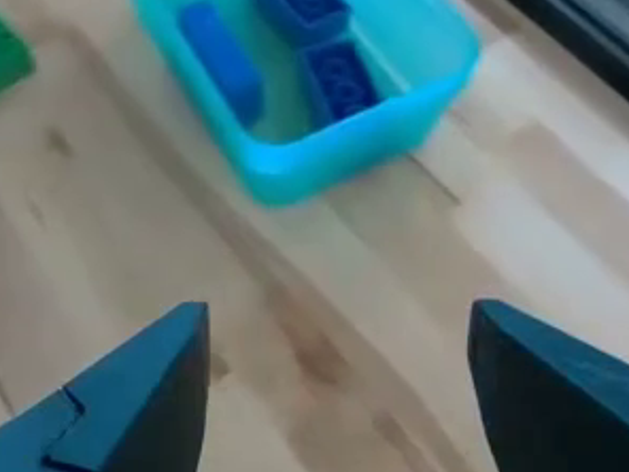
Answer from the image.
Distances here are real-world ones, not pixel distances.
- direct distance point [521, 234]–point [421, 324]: 2.9 inches
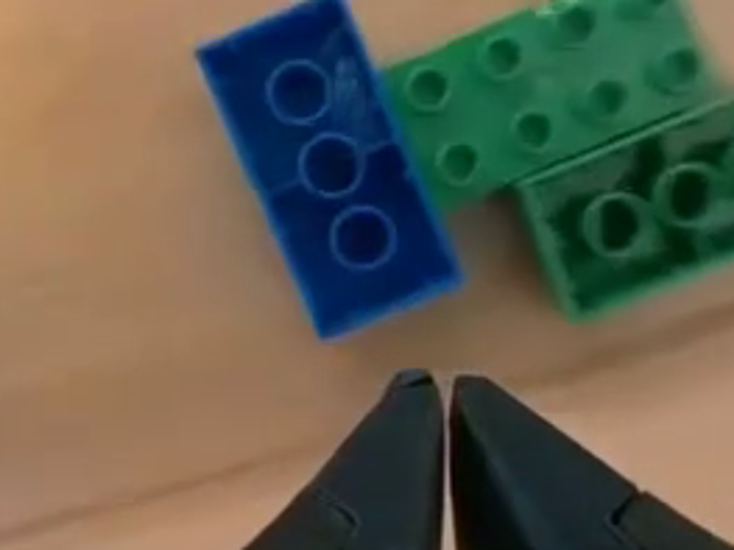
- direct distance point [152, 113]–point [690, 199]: 4.6 inches
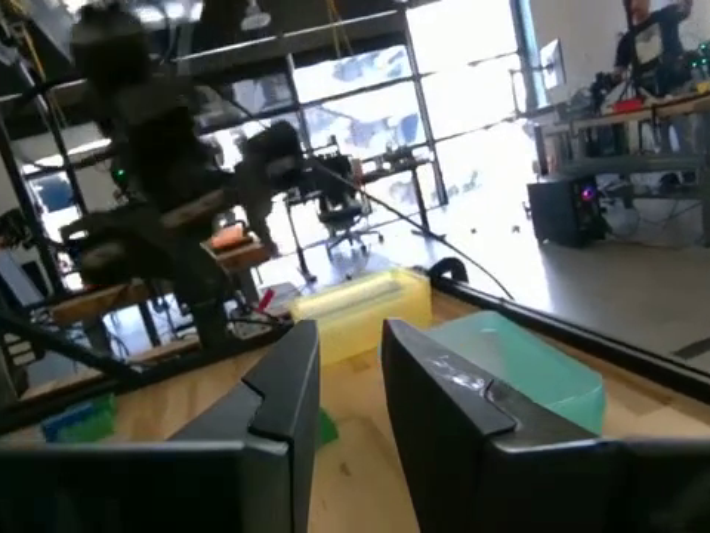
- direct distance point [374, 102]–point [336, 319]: 158.4 inches
